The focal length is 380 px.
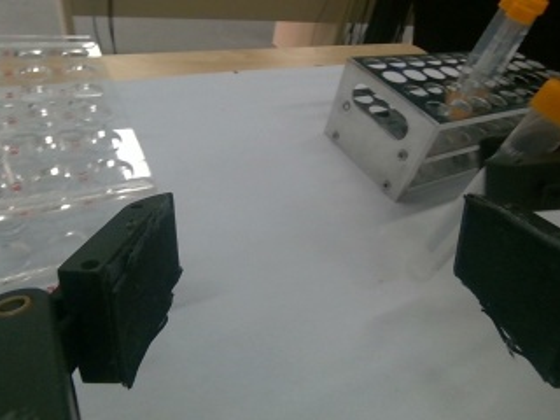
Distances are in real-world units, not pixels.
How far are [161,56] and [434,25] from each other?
118.5cm

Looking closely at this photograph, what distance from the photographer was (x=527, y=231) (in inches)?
2.97

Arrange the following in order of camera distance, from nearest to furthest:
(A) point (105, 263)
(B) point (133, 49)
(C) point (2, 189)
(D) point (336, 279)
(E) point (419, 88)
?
1. (A) point (105, 263)
2. (C) point (2, 189)
3. (D) point (336, 279)
4. (E) point (419, 88)
5. (B) point (133, 49)

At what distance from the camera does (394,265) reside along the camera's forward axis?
255 millimetres

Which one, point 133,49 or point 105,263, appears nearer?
point 105,263

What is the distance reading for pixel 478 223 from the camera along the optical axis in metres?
0.089

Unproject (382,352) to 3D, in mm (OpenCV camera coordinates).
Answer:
(56, 78, 206)

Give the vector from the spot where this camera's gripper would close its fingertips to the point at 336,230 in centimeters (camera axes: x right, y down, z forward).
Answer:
(3.1, 1.2, 15.6)

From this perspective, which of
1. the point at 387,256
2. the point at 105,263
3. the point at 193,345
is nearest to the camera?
the point at 105,263

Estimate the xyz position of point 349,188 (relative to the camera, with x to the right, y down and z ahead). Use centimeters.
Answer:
(5.6, -1.7, 30.6)

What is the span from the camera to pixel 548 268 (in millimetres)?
70

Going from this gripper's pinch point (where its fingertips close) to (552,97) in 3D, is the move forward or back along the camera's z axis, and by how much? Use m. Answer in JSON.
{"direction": "forward", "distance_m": 0.024}

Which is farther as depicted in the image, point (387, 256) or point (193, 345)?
point (387, 256)

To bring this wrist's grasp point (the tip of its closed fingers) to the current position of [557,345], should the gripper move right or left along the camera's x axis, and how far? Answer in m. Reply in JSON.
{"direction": "right", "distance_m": 0.041}

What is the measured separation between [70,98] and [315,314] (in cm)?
17.8

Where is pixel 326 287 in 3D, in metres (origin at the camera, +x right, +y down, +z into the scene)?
(0.028, 0.047, 0.230)

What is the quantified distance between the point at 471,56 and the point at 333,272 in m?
0.272

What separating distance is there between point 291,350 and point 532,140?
0.476 ft

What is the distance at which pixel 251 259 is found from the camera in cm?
23.5

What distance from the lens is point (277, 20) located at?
1602 mm

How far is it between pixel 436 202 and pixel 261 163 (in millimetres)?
148

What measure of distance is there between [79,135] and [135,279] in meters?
0.136

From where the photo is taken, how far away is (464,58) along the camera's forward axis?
363 mm

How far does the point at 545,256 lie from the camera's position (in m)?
0.071

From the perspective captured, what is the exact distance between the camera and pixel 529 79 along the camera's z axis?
353mm

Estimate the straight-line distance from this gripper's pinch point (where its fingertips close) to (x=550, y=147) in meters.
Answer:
0.105

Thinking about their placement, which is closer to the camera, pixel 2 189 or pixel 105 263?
pixel 105 263
